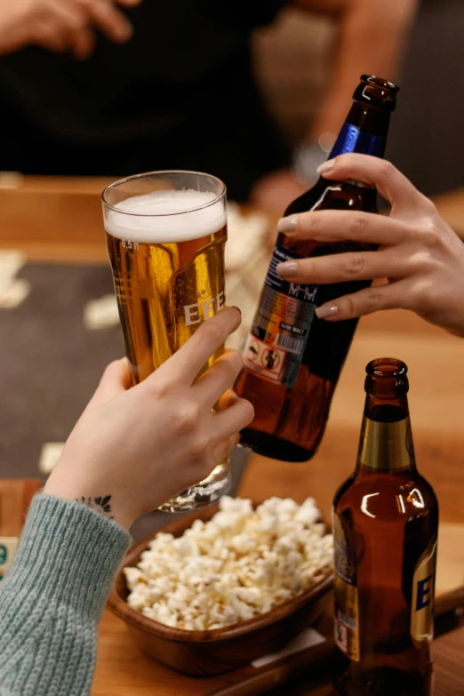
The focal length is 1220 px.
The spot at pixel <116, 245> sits 30.0in from the camera.
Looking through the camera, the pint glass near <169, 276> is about 29.7in away.
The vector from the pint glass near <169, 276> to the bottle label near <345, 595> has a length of 9.1in.
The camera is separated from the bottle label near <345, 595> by 30.7in.
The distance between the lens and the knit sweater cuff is 27.9in.
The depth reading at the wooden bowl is 30.6in.
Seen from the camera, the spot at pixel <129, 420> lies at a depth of 28.5in.
